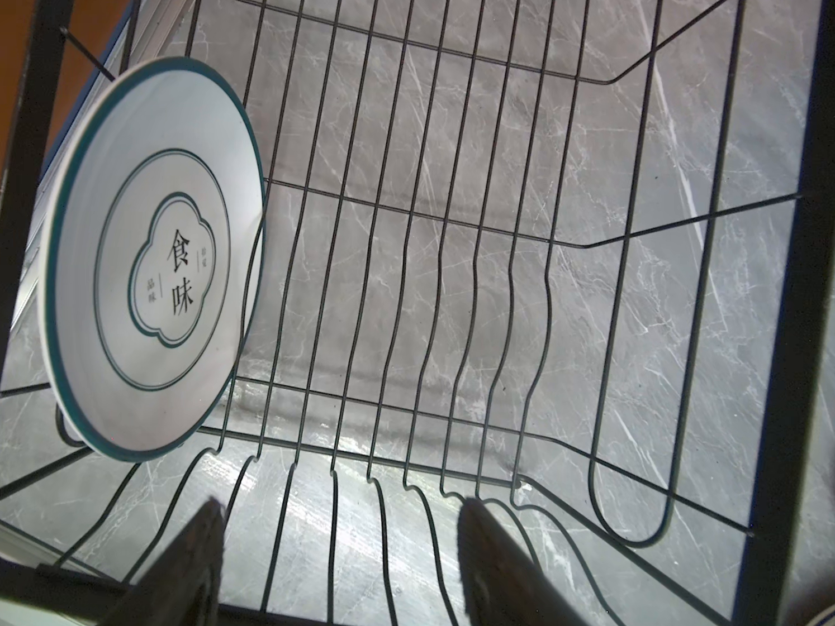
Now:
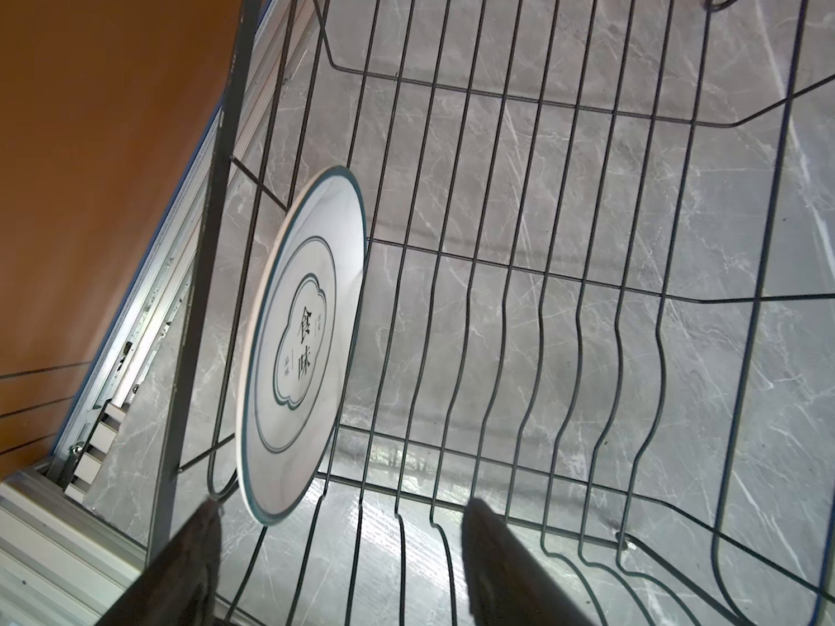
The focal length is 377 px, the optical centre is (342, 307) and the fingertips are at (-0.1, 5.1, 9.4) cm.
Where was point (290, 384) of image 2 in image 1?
[160, 314]
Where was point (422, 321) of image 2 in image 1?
[325, 269]
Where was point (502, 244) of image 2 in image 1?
[406, 193]
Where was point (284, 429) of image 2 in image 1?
[154, 365]
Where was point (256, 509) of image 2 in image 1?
[97, 440]
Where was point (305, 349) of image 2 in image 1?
[183, 281]
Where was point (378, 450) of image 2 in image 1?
[279, 403]
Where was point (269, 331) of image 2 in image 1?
[115, 233]
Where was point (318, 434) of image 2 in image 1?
[208, 383]
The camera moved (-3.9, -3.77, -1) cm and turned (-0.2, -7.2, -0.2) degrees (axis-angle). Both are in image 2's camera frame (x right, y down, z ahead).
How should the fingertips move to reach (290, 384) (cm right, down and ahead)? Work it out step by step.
Same point in image 1: (160, 314)
Lens distortion: small
With the camera's turn undone = (160, 314) rotated by (0.2, 7.2, 0.2) degrees = (215, 312)
Parallax in x = 215 − 290 = -75 px
Pixels from centre = 215 − 342 = -127 px
Depth = (focal length × move right − pixels from centre × move ahead) / parallax = (377 × (-3.9) − (-127) × (-1)) / (-75) = (-1470.3 − 127) / (-75) = -1597.3 / (-75) = 21.3 cm
Right of the camera ≈ -2.9 cm
Down from the camera ≈ 4.0 cm
From the fingertips = (right, down, depth) − fingertips = (-2.9, 4.0, 21.3) − (-0.1, 5.1, 9.4) = (-2.8, -1.1, 11.9) cm
Is that point where the fingertips would close? no
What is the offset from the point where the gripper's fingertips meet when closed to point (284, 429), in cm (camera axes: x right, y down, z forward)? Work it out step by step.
Same point in image 1: (154, 365)
Lens distortion: small
With the camera's turn undone = (154, 365) rotated by (0.2, 7.2, 0.2) degrees = (210, 360)
Parallax in x = 210 − 284 = -74 px
Pixels from centre = 210 − 342 = -132 px
Depth = (focal length × move right − pixels from centre × move ahead) / parallax = (377 × (-3.9) − (-132) × (-1)) / (-74) = (-1470.3 − 132) / (-74) = -1602.3 / (-74) = 21.7 cm
Right of the camera ≈ -3.4 cm
Down from the camera ≈ 6.5 cm
From the fingertips = (right, down, depth) − fingertips = (-3.4, 6.5, 21.7) − (-0.1, 5.1, 9.4) = (-3.3, 1.4, 12.3) cm
Is that point where the fingertips would close? no
